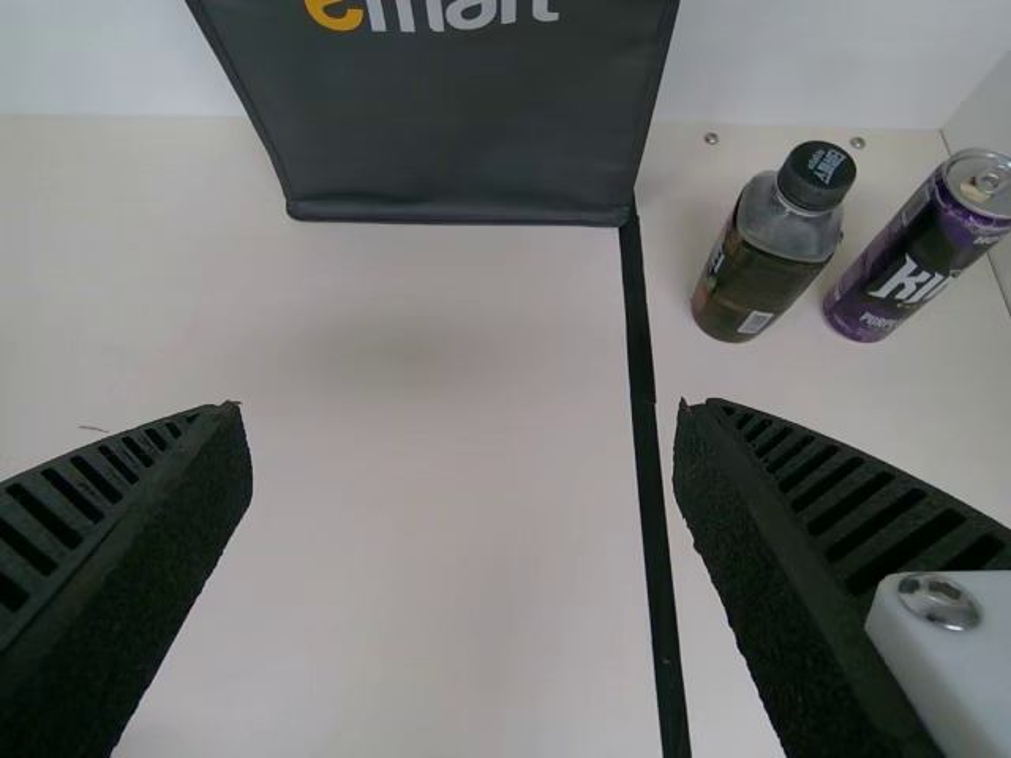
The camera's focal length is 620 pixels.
If this photo were printed as a transparency, would the bottle at (770, 243) appear on the right or left when viewed face-down?
=> Left.
Gust hitting the bottle at (770, 243) on its outward-facing side: would it move left or right in the photo?
=> Left.
